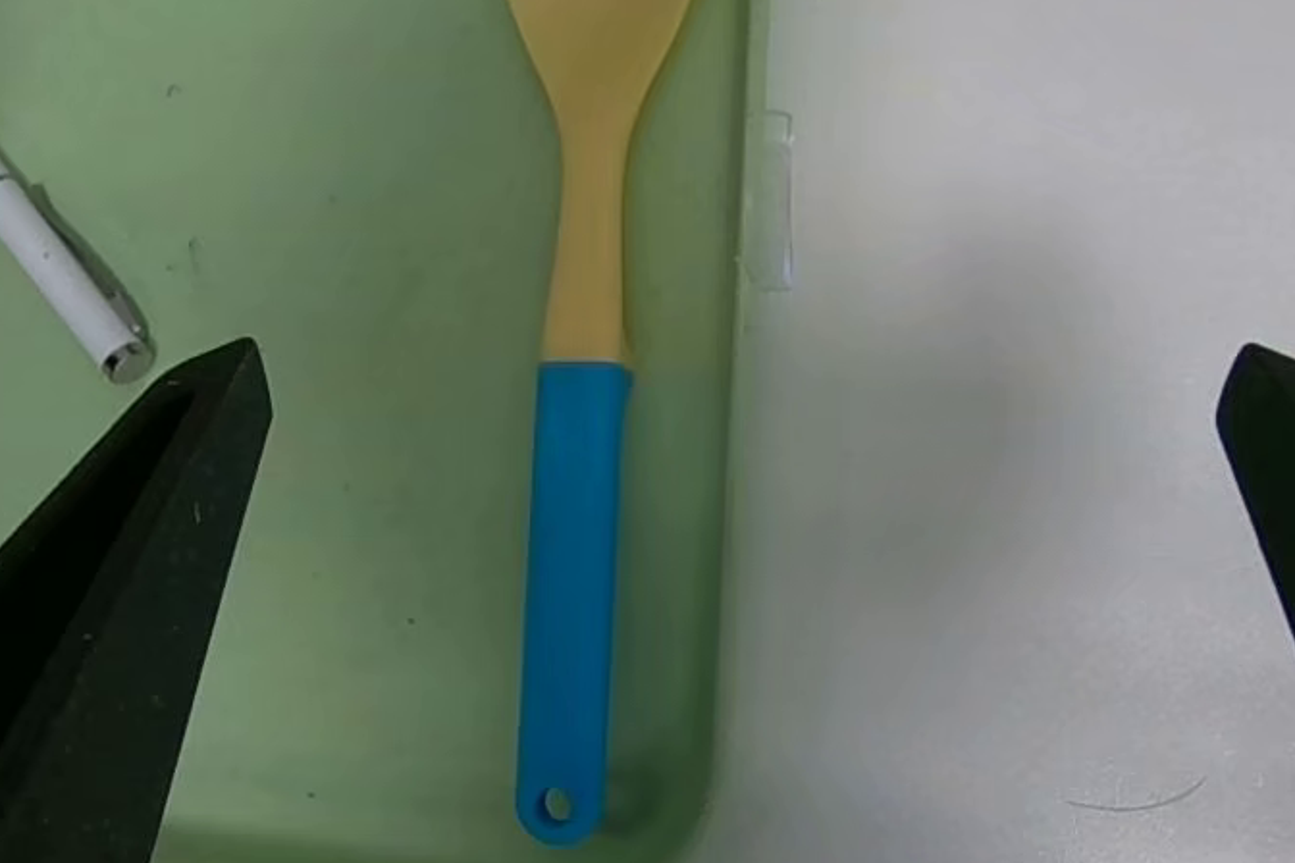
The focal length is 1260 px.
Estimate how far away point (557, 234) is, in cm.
21.9
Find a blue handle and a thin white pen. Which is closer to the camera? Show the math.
Blue handle: pixel (582, 388), depth: about 20.4 cm
Thin white pen: pixel (51, 262), depth: about 23.5 cm
Depths: 20.4 < 23.5
Answer: blue handle
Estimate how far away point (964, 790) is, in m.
0.205
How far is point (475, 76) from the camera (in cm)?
22.6
